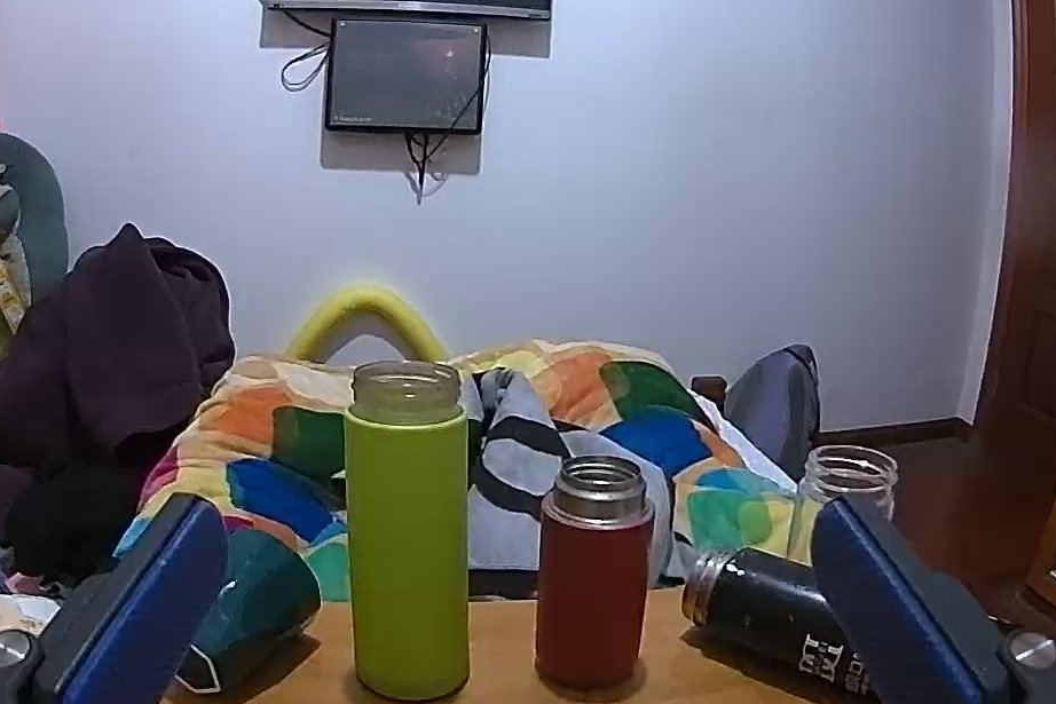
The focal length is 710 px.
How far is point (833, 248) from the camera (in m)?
2.097
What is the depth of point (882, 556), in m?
0.087
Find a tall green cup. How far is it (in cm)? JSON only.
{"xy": [403, 425], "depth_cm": 31.8}
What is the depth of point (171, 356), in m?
0.935
